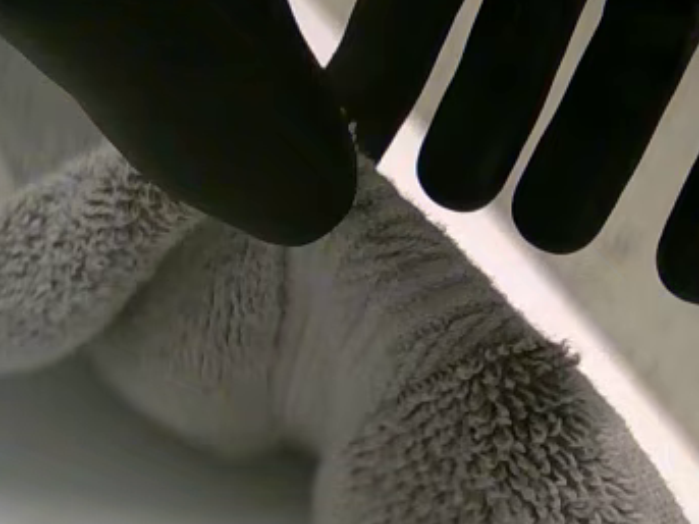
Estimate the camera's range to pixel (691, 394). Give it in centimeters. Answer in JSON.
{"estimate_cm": 65.3}

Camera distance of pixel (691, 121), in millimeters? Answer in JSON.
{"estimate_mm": 627}

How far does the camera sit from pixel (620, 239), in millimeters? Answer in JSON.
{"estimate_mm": 676}

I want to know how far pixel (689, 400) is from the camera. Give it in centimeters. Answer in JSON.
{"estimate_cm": 65.5}

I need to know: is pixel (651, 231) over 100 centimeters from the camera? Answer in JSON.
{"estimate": false}

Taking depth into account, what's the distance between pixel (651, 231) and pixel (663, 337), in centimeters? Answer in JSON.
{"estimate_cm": 9.2}

